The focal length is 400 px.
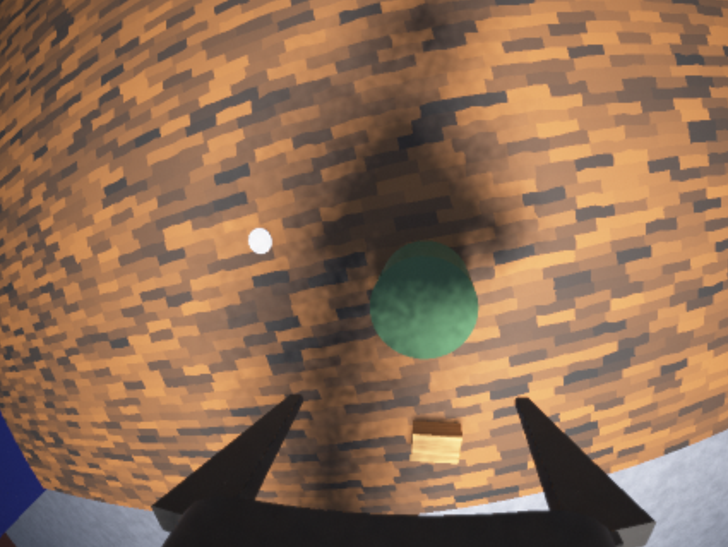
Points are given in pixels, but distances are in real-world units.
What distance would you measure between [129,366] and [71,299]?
95 millimetres

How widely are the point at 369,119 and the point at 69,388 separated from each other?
1.436 feet

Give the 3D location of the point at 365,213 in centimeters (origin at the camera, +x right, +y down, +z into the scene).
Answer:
(0.1, -4.0, 26.7)

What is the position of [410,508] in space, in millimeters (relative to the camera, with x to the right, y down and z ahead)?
(35, 218, 325)

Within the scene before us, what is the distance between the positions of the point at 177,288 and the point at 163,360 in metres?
0.074

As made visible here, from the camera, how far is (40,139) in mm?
303

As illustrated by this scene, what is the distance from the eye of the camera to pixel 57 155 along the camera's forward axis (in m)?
0.302

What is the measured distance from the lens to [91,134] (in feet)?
0.953

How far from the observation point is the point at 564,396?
0.275 metres

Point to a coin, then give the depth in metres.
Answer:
(261,240), 0.282 metres

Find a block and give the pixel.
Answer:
(435, 441)

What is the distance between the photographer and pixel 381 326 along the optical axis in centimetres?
22.8

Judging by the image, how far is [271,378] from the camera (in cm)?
31.1

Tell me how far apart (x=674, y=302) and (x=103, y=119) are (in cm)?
50.1

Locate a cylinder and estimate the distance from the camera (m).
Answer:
(423, 300), 0.220 m

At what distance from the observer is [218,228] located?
28.8 cm

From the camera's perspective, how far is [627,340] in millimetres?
256
